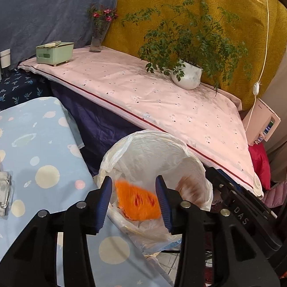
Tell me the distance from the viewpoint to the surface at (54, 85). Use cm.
Somewhere near 62.1 cm.
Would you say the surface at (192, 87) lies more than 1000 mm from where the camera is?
No.
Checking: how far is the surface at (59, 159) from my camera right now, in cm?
It's roughly 24.1 cm from the lens.
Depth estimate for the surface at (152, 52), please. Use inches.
18.9 in from the camera.
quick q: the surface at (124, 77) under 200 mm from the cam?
No.
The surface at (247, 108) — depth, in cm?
67.3 cm, roughly.
